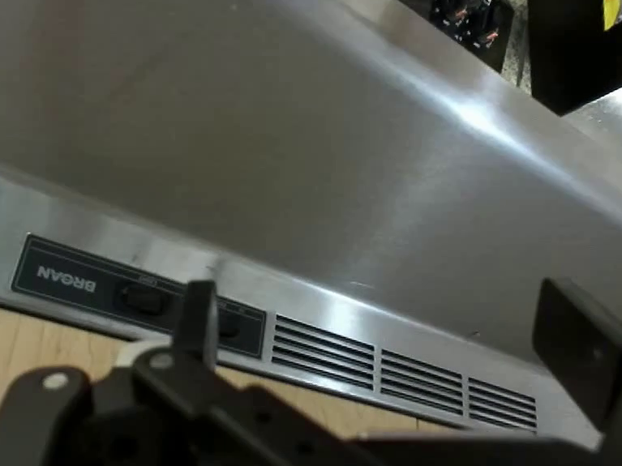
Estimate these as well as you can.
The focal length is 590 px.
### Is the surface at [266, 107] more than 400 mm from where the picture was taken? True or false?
False.

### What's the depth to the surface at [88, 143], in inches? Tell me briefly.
The depth of the surface at [88, 143] is 11.3 in.

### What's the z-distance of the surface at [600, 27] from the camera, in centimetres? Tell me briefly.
The surface at [600, 27] has a depth from the camera of 107.4 cm.

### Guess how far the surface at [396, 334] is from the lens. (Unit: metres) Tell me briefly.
Relative to the camera, the surface at [396, 334] sits at a depth of 0.430 m.

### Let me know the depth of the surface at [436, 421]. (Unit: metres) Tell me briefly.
In camera coordinates, the surface at [436, 421] has a depth of 0.432 m.

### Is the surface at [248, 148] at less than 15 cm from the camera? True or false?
False.

